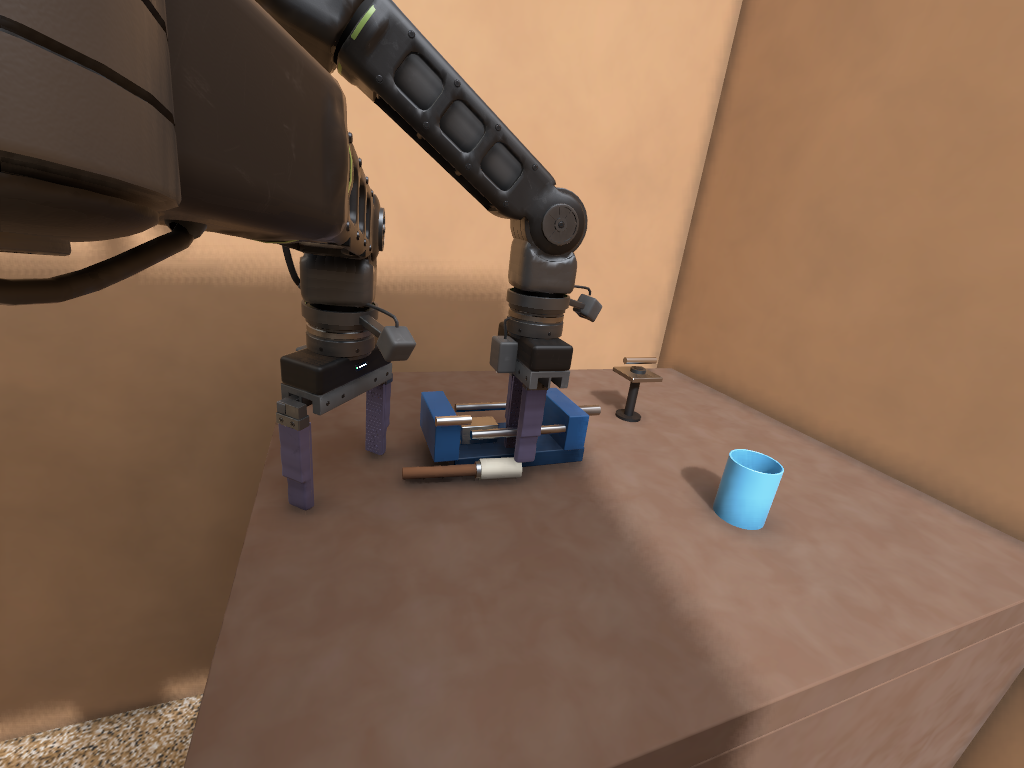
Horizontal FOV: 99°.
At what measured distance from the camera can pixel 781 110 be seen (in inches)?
31.79

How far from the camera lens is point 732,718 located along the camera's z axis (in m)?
0.296

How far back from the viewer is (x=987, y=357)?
55.9 centimetres

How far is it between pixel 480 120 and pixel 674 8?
741mm

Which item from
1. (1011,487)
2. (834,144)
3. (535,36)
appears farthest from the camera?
(535,36)

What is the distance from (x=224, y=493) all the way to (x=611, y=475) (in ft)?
2.505

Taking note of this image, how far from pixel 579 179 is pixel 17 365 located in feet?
3.304

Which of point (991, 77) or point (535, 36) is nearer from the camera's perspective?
point (991, 77)

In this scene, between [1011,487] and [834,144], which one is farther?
[834,144]

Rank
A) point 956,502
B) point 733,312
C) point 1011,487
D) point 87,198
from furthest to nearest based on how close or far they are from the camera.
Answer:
point 733,312 > point 956,502 > point 1011,487 > point 87,198

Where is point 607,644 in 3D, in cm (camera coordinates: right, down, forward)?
(7.3, 20.0, 33.8)

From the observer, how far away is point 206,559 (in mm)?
906

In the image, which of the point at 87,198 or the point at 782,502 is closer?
the point at 87,198

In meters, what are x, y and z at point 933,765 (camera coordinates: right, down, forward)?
(0.532, 0.481, 0.556)

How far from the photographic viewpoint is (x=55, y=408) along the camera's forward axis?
0.724m

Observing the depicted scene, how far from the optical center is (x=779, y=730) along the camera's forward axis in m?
0.333

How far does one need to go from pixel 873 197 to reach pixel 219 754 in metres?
0.967

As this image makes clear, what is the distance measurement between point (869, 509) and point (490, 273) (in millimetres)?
716

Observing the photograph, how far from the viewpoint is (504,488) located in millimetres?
520

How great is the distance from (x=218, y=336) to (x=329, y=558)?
1.867 feet

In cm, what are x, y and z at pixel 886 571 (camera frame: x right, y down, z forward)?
(38.6, 19.3, 45.5)

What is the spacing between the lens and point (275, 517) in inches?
16.95

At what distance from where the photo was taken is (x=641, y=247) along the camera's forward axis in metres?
0.999
